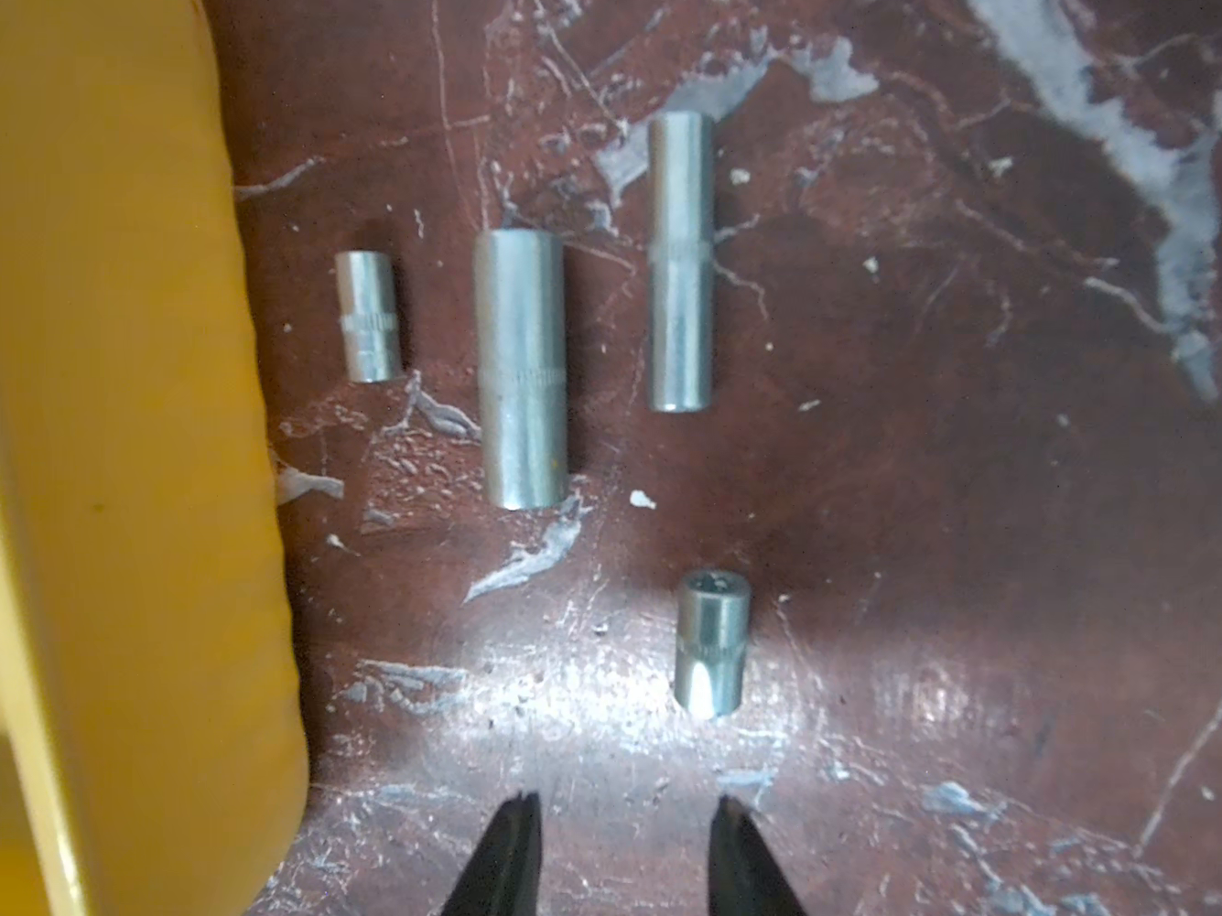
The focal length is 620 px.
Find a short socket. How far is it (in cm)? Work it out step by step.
Location: (714, 592)
Opposite edges: (677, 641), (747, 646)
Size in pixels = √((747 - 677)² + (646 - 641)²) = 70 px
True size ≈ 1.4 cm
Distance = focal length × true size / size in pixels = 620 × 1.4 / 70 = 12.4 cm
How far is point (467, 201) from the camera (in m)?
0.13
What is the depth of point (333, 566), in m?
0.15
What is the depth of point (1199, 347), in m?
0.10
